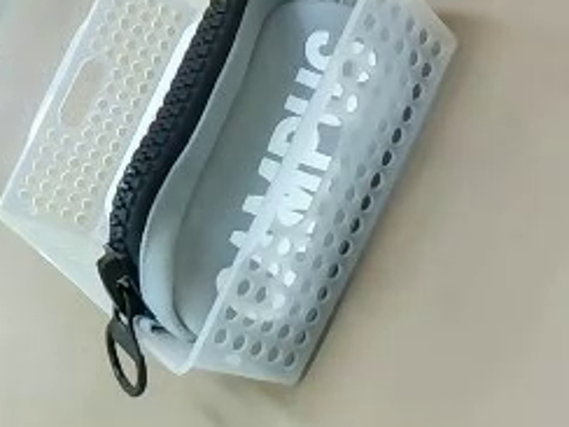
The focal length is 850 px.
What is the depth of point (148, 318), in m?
0.392
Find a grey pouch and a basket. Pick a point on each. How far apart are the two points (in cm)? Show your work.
Grey pouch: at (187, 178), depth ≈ 39.1 cm
Basket: at (318, 194), depth ≈ 37.9 cm
Offset across the image ≈ 5.9 cm
Depth offset = 39.1 - 37.9 = 1.2 cm
Distance = sqrt(offset across the image^2 + depth offset^2) = sqrt(5.9^2 + 1.2^2) = 6.0 cm
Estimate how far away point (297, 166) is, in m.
0.368
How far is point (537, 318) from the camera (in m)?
0.315
